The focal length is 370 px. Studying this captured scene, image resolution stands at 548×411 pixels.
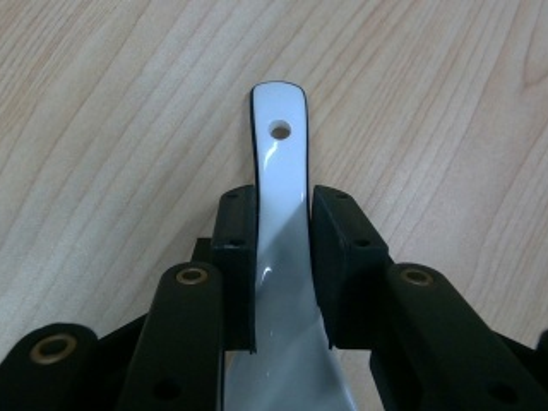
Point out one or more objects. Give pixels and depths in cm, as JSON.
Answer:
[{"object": "white ceramic spoon", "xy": [279, 158], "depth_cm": 9.5}, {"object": "wooden table", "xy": [57, 129], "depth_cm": 11.2}]

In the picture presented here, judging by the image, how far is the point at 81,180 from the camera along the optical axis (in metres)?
0.11

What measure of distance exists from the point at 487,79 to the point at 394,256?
6.8 cm

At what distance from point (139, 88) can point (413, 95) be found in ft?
0.29

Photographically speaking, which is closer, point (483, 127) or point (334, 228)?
point (334, 228)

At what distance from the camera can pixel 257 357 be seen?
0.291 ft

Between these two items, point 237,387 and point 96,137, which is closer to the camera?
point 237,387

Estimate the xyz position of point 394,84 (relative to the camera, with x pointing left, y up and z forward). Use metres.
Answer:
(-0.040, 0.040, 0.125)

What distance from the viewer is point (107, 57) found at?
0.12m

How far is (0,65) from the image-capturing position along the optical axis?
0.11 meters

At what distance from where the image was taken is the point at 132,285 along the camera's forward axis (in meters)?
0.11

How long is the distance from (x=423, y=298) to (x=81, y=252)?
0.302 ft

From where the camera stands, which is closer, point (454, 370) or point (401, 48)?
point (454, 370)

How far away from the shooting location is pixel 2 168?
108 millimetres

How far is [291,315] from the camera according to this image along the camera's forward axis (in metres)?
0.09

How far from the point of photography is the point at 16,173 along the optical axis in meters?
0.11

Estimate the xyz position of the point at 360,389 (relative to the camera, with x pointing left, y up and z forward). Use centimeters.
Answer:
(-2.1, -4.4, 9.0)
